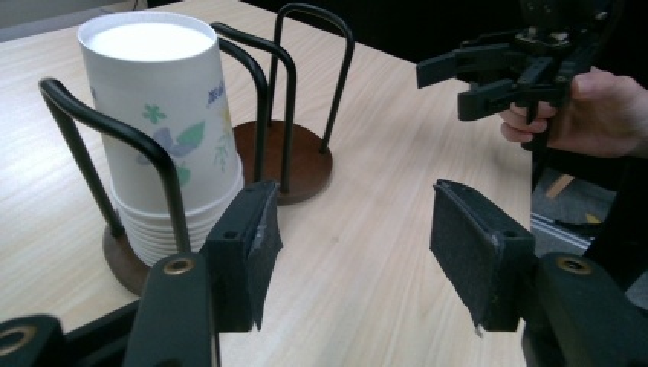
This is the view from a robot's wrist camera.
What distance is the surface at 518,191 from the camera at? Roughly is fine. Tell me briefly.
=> The distance from the camera to the surface at 518,191 is 34 cm.
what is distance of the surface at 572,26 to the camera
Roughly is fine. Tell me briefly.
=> From the lens, the surface at 572,26 is about 26 cm away.
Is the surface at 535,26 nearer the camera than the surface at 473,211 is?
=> no
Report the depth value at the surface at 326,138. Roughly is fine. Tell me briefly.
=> From the lens, the surface at 326,138 is about 30 cm away.
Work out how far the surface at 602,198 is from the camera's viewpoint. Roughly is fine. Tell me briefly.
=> The camera is separated from the surface at 602,198 by 145 cm.
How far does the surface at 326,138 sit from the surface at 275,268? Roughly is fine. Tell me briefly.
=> Between the surface at 275,268 and the surface at 326,138, the distance is 13 cm.
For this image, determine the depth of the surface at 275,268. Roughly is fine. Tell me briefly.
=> Relative to the camera, the surface at 275,268 sits at a depth of 23 cm.
